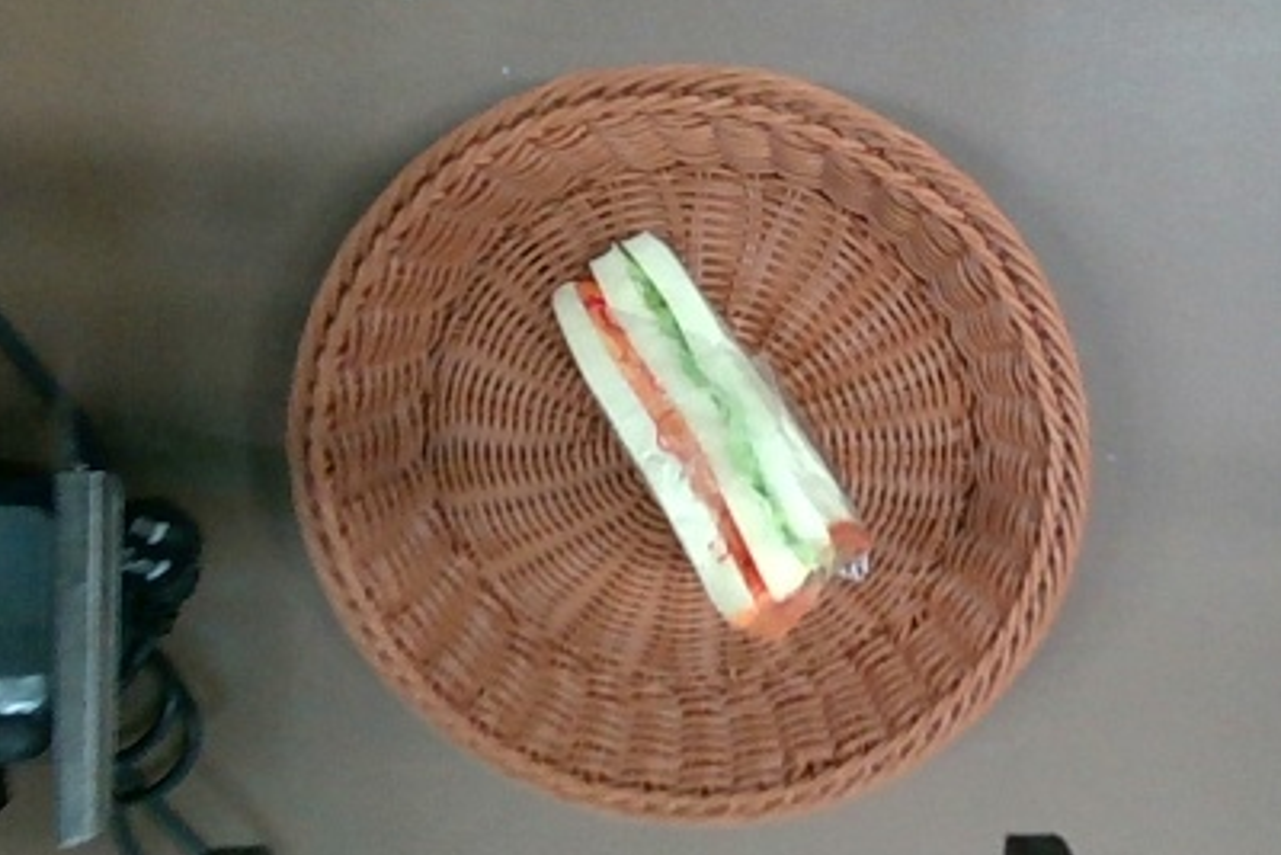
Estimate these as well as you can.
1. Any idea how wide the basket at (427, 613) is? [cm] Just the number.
29.2
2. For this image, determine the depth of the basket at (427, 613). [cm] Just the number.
49.7
